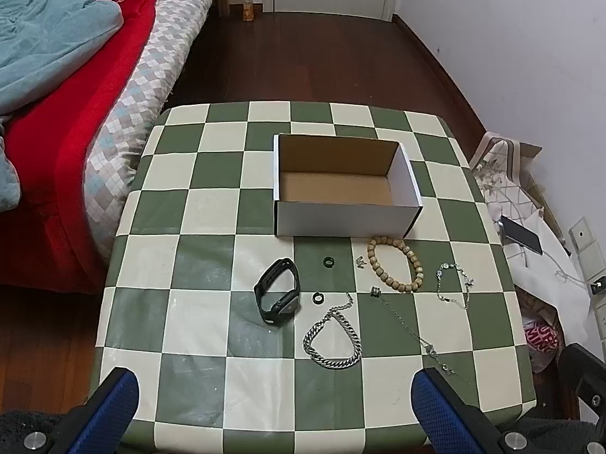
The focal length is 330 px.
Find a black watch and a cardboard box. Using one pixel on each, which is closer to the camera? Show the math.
Black watch: at (284, 309), depth: about 37.7 cm
Cardboard box: at (335, 187), depth: about 46.5 cm
Comparison: 37.7 < 46.5
Closer to the camera: black watch
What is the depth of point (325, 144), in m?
0.429
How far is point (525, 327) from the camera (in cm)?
67.4
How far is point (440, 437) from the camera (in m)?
0.083
